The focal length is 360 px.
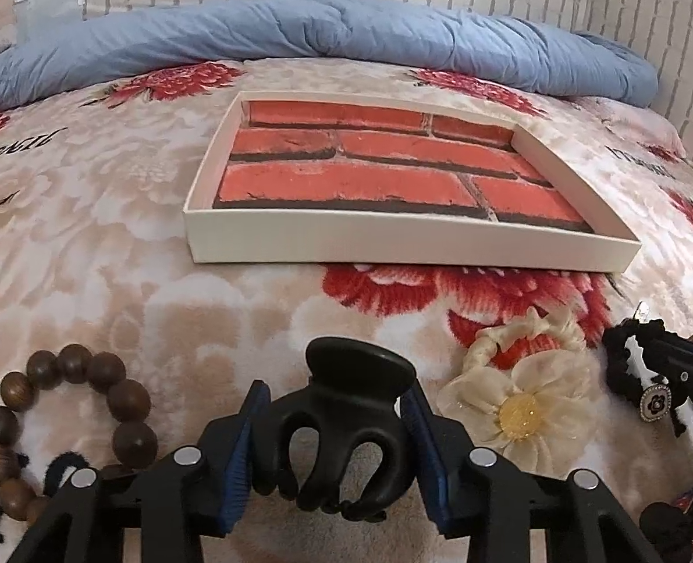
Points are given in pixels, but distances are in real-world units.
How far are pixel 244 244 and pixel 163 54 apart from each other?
0.67m

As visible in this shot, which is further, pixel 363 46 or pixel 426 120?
pixel 363 46

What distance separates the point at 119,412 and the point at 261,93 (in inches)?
13.09

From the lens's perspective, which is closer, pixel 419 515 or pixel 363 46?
pixel 419 515

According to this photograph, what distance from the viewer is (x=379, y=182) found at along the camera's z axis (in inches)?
10.71

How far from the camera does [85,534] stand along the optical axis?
4.1 cm

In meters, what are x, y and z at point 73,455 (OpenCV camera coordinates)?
(-0.115, 0.072, 0.106)

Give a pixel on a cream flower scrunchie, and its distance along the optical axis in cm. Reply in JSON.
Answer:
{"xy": [513, 378], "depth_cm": 13.2}

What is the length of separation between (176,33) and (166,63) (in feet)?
0.23

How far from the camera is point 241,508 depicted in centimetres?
6.9

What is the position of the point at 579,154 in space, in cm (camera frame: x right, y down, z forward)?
(33.1, -18.4, 40.9)

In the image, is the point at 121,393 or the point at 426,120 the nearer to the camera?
the point at 121,393

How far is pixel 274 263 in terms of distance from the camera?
19.9 cm

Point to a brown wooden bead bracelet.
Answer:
(71, 424)

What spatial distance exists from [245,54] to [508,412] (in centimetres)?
77.1

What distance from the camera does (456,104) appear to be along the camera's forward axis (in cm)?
48.8

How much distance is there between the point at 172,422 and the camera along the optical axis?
127mm

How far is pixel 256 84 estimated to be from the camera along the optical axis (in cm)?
47.6

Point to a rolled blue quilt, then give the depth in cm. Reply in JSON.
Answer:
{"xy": [311, 41], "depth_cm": 63.0}

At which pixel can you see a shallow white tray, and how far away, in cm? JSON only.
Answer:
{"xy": [410, 247], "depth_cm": 19.7}

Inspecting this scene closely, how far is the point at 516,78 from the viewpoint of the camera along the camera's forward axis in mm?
712
